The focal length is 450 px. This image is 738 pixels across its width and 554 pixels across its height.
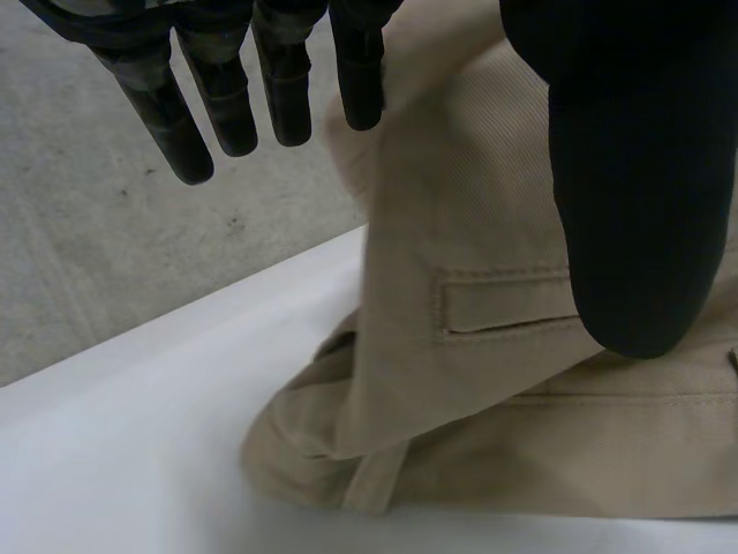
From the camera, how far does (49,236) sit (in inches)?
19.27

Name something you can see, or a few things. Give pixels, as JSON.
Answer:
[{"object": "stitched pocket welt", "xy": [502, 305]}]

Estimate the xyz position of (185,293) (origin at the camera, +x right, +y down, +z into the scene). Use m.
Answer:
(-0.236, 0.016, 0.577)

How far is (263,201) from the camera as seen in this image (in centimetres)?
63.2

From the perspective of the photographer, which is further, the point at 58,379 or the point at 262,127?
the point at 262,127

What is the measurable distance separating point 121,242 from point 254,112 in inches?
9.53

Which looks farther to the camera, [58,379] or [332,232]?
[332,232]

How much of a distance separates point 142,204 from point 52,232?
98 millimetres

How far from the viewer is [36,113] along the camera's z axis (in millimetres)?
477

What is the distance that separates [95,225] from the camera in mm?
514

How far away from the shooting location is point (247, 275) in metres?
0.622

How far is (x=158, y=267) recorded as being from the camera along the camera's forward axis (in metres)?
0.557

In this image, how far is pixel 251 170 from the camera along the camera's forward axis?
62.0 cm

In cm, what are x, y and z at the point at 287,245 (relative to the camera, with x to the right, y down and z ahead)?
(-12.0, -5.2, 65.8)

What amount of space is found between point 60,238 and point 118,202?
7.2cm

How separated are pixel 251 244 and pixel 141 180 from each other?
0.157 m

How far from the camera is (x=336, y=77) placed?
68.9cm

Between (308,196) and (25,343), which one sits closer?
(25,343)
